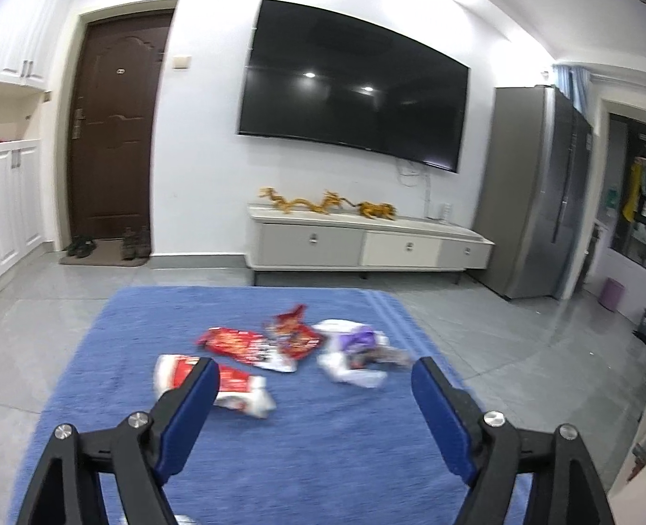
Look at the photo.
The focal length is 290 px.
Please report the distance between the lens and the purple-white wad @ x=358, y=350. 39.9 centimetres
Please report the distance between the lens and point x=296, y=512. 19.3 centimetres
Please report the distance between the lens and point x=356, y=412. 32.5 centimetres
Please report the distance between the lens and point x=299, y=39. 127.1 centimetres
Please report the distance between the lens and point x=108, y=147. 165.0 centimetres
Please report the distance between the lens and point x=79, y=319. 100.4 centimetres
